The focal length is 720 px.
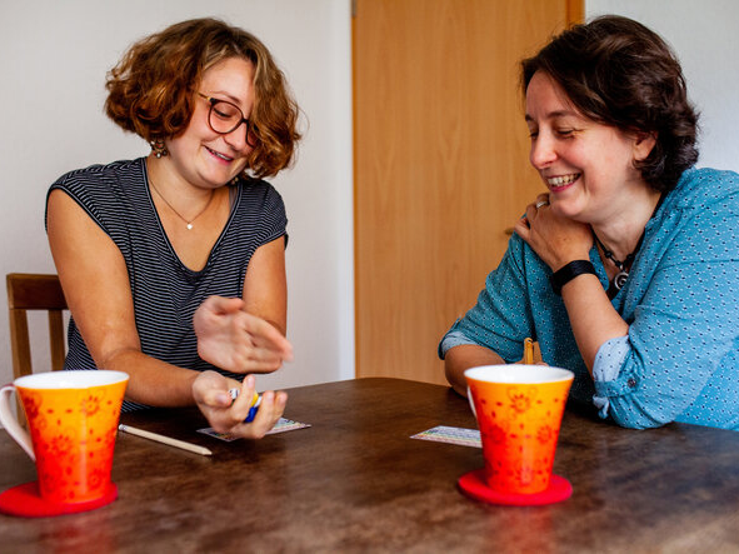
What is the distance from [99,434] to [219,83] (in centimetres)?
93

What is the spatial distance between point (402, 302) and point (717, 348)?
227 cm

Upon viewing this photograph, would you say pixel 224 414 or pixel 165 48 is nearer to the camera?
pixel 224 414

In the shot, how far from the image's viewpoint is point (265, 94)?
1422 millimetres

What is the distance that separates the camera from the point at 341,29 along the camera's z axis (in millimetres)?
3428

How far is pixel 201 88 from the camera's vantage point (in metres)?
1.38

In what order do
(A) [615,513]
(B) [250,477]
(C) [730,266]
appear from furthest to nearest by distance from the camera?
(C) [730,266] > (B) [250,477] > (A) [615,513]

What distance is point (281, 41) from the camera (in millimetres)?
3204

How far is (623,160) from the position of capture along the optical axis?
3.80 ft

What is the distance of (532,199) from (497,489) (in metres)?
2.18

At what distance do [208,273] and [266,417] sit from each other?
0.65 meters

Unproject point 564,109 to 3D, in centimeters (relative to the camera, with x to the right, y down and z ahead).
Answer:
(31, -27, 115)

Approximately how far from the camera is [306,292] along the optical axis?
333cm

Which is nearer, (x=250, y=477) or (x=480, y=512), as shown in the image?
(x=480, y=512)

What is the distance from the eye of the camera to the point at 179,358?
1411mm

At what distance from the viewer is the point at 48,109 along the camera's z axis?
8.00 ft

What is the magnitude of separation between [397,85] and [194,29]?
75.3 inches

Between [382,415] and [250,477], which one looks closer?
[250,477]

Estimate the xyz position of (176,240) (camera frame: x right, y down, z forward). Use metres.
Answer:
(-0.38, -0.07, 1.43)

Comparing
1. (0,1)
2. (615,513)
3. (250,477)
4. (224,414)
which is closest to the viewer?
(615,513)

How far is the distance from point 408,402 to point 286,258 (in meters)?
2.21

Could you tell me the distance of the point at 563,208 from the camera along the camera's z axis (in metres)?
1.18

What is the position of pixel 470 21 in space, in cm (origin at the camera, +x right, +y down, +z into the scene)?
(41, -103, 288)
